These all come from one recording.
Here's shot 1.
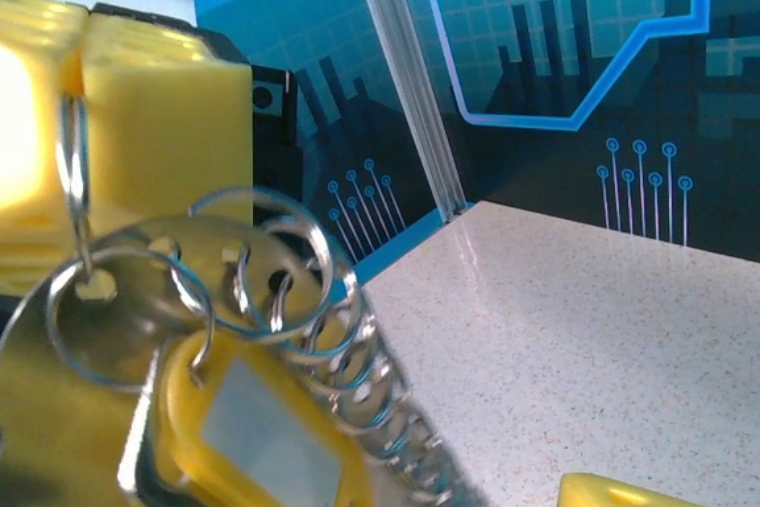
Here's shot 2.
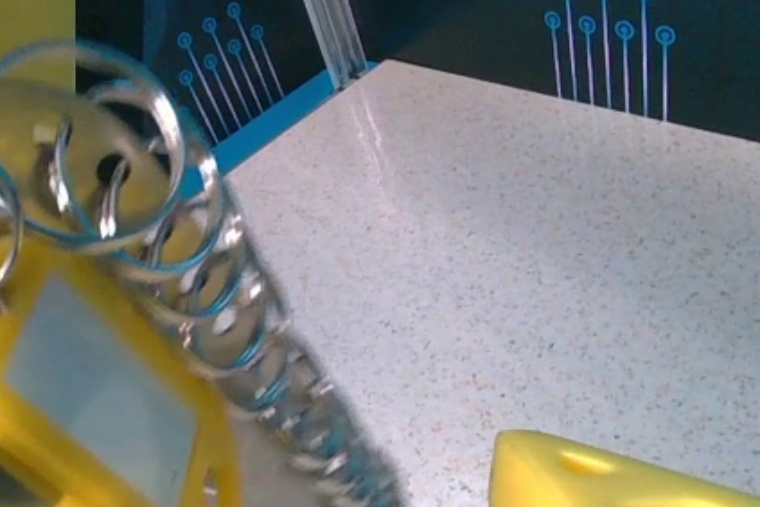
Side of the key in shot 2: left.
